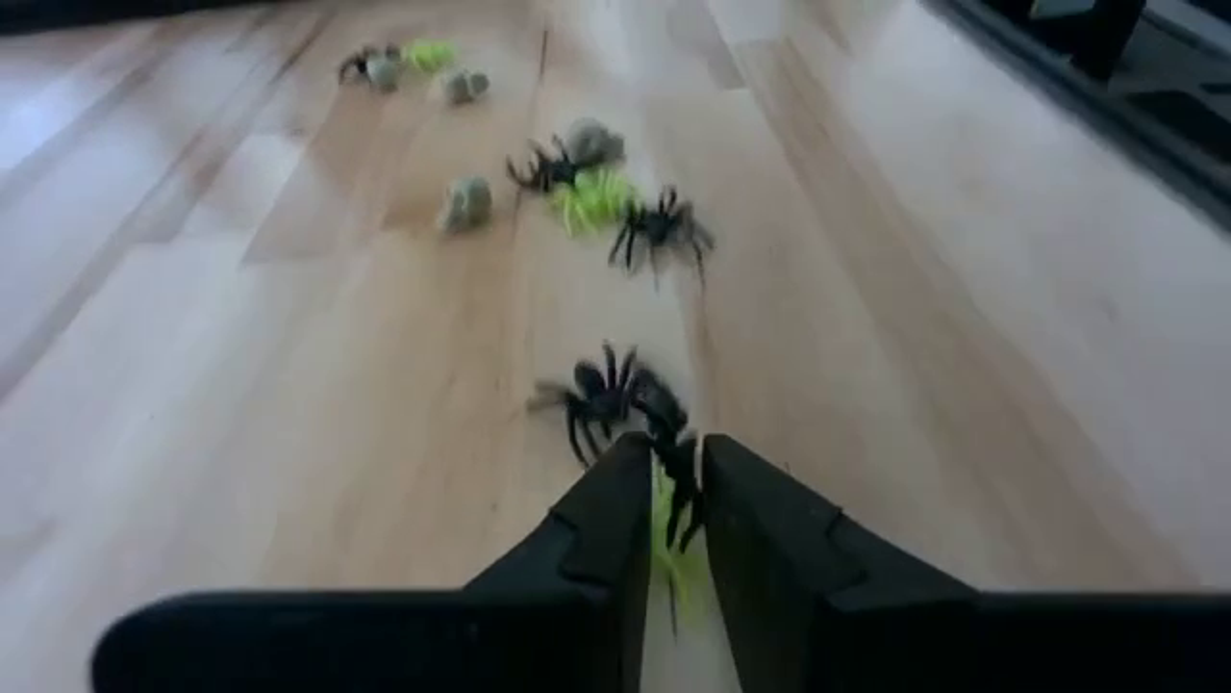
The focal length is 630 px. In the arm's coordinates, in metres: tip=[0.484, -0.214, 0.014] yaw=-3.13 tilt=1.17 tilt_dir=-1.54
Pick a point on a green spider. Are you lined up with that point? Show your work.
Green spider: at (670, 545)
Spot straight below the gripper: (678, 474)
Offset right in the image ≈ -0.002 m
Offset up in the image ≈ -0.010 m
Image right, in the arm's axes = (cos(yaw), sin(yaw)) = (cos(-3.13), sin(-3.13)) = (-1.000, -0.012)
Image up, in the arm's axes = (-sin(yaw), cos(yaw)) = (0.012, -1.000)
Move = offset right · image right + offset up · image up = -0.002 · (-1.000, -0.012) + (-0.010) · (0.012, -1.000) = (0.002, 0.010) m
Goal = tip + move = (0.484, -0.214) + (0.002, 0.010) = (0.486, -0.204) m
Length of the move = √(0.002² + 0.010²) = 0.010 m
Lined up (within 0.02 m)? 0.010 < 0.02, so yes
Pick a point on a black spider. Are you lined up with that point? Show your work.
Black spider: at (614, 401)
Spot straight below the gripper: (678, 474)
Offset right in the image ≈ -0.013 m
Offset up in the image ≈ 0.024 m
Image right, in the arm's axes = (cos(yaw), sin(yaw)) = (cos(-3.13), sin(-3.13)) = (-1.000, -0.012)
Image up, in the arm's axes = (-sin(yaw), cos(yaw)) = (0.012, -1.000)
Move = offset right · image right + offset up · image up = -0.013 · (-1.000, -0.012) + 0.024 · (0.012, -1.000) = (0.013, -0.024) m
Goal = tip + move = (0.484, -0.214) + (0.013, -0.024) = (0.497, -0.238) m
Length of the move = √(0.013² + (-0.024)²) = 0.027 m
Lined up (within 0.02 m)? 0.027 ≥ 0.02, so no
